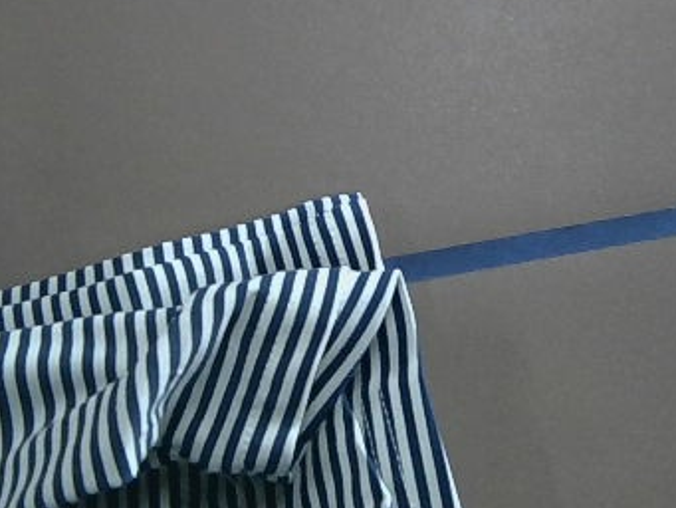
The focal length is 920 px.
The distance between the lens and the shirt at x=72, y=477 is 259 millimetres.
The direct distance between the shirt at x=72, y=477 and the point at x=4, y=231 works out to 99 millimetres.
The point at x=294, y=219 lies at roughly 307 millimetres from the camera.
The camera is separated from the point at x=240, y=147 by 324 millimetres.
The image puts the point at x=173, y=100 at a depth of 330 millimetres.
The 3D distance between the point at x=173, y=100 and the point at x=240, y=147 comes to 31 millimetres.
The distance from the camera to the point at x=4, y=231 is 317 millimetres.
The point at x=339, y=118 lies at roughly 326 millimetres from the camera.
